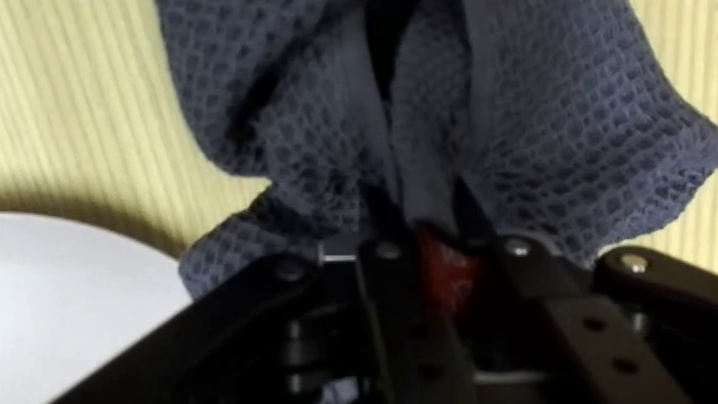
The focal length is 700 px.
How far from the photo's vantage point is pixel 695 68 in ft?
0.975

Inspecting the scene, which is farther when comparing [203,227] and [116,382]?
[203,227]

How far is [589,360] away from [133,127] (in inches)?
9.06

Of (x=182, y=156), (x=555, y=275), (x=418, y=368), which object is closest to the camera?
(x=418, y=368)

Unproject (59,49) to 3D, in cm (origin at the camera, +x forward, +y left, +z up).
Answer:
(26.3, 11.9, 6.0)

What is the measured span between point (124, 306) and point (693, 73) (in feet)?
0.864

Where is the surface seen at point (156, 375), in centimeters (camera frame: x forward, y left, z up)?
(9.6, 2.8, -2.4)

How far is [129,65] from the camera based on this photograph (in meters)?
0.270

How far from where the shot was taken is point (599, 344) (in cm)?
9.7

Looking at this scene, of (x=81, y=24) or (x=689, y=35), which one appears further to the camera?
(x=689, y=35)

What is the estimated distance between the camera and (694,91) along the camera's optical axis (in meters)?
0.300

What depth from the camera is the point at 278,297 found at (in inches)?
4.52

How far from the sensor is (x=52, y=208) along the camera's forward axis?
29.3cm

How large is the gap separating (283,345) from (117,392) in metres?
0.033

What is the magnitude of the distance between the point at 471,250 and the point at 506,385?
4.0 cm

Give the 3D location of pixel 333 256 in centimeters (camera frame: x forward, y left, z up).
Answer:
(13.2, 0.5, -1.0)

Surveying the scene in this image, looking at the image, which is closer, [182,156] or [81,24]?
[81,24]

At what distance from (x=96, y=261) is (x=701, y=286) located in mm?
247

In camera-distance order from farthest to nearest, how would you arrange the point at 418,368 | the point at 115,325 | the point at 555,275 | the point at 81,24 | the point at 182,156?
the point at 115,325, the point at 182,156, the point at 81,24, the point at 555,275, the point at 418,368

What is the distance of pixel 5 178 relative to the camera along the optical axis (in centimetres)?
28.5

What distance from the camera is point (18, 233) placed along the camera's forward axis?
0.942 ft

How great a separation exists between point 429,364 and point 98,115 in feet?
0.742

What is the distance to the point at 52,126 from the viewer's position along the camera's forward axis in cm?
27.7
